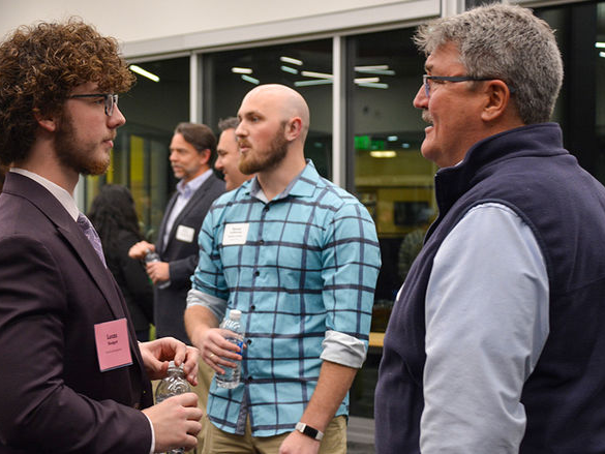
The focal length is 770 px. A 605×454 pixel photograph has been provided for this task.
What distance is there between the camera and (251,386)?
262 centimetres

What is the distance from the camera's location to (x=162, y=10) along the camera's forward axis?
21.1 feet

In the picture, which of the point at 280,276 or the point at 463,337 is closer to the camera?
the point at 463,337

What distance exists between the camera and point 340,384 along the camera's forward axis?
2.46 metres

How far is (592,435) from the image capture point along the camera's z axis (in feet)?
4.48

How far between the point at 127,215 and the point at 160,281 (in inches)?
32.9

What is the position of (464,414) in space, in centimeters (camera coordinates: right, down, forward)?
(27, 31, 130)

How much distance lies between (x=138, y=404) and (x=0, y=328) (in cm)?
40

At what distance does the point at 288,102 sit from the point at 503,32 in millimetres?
1449

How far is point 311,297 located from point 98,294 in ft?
3.94

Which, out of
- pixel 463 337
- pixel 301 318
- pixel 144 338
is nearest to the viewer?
pixel 463 337

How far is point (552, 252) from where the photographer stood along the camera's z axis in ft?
4.41

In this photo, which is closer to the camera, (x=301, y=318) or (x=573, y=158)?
(x=573, y=158)

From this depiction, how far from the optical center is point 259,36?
19.5ft

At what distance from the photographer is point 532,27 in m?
1.51

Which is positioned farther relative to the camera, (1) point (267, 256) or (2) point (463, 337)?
(1) point (267, 256)

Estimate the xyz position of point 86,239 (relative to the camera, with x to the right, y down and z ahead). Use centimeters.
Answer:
(-44, 3, 158)

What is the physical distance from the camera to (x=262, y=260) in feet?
8.75

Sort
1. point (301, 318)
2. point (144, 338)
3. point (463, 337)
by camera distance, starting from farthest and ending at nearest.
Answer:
point (144, 338) > point (301, 318) > point (463, 337)

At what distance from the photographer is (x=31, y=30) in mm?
1636

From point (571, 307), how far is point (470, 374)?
22cm

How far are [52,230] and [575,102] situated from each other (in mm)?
4358

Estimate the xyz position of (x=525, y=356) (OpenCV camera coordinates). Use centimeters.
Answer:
(37, 22, 130)
